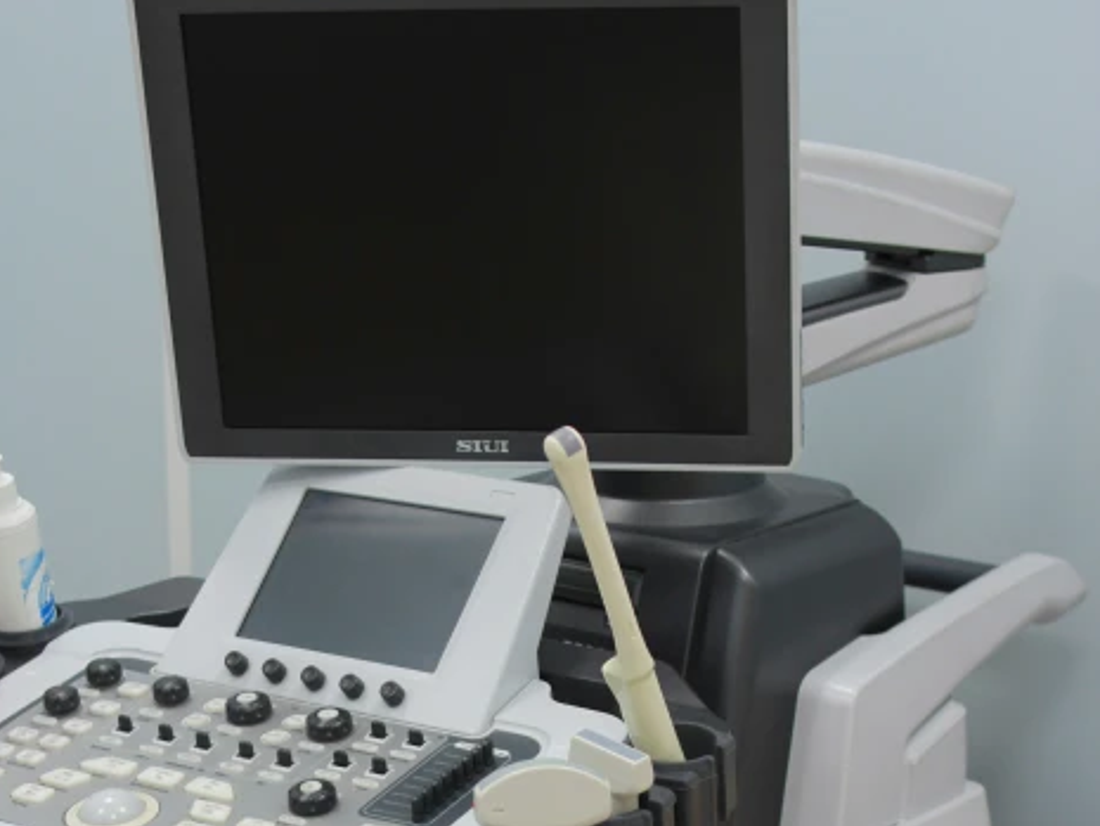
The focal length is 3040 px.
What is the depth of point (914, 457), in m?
2.519
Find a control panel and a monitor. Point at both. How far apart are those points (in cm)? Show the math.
Control panel: pixel (218, 775), depth ≈ 193.8 cm
Monitor: pixel (479, 214), depth ≈ 199.7 cm
Gap in the image plane ≈ 40.5 cm
Depth gap = 199.7 - 193.8 = 5.9 cm
Straight-line distance = √(gap in the image plane² + depth gap²) = √(40.5² + 5.9²) = 40.9 cm
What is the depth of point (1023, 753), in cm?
253.3
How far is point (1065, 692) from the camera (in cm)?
249.1
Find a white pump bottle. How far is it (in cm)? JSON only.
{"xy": [8, 552], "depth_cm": 208.1}
